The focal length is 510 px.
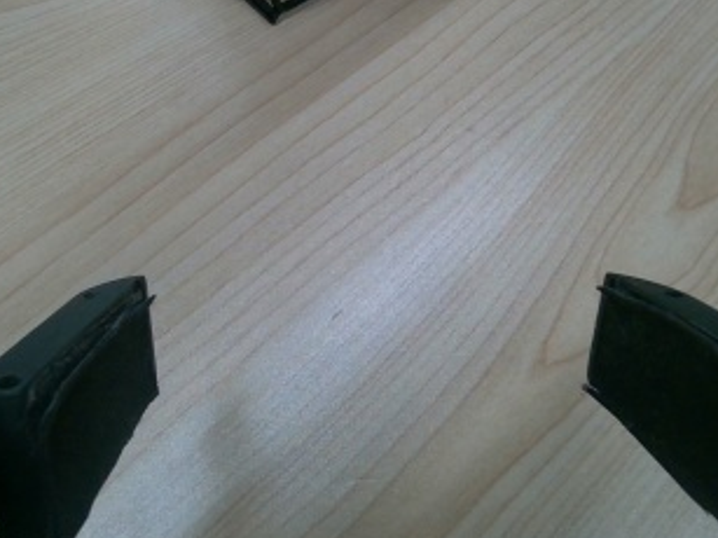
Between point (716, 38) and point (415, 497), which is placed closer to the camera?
point (415, 497)

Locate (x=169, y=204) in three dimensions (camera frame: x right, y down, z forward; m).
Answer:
(-0.060, -0.020, 0.157)

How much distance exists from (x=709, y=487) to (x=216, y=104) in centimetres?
16.5

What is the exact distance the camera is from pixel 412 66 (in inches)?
7.23

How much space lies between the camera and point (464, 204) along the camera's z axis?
0.162 meters

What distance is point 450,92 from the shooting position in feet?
0.589

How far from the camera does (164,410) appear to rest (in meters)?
0.132

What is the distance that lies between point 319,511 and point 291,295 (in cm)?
5.8

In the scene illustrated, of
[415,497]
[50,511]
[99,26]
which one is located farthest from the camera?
[99,26]

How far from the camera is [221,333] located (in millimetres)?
141

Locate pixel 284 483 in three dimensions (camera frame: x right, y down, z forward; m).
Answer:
(-0.019, 0.054, 0.127)

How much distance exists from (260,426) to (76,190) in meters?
0.097

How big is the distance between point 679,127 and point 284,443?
0.536 feet

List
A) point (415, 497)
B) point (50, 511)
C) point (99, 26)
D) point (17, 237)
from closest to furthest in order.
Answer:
point (50, 511) → point (415, 497) → point (17, 237) → point (99, 26)

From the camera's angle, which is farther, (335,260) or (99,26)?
(99,26)

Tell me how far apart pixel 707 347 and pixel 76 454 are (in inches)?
3.41

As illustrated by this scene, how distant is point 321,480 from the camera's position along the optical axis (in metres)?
0.128

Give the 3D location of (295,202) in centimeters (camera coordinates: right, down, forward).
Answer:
(-2.0, -2.1, 15.9)

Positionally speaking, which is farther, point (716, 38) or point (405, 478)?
point (716, 38)

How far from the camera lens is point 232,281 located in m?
0.148

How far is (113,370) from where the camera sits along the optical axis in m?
0.078

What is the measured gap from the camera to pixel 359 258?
0.153 metres

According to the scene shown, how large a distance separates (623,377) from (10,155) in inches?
7.33
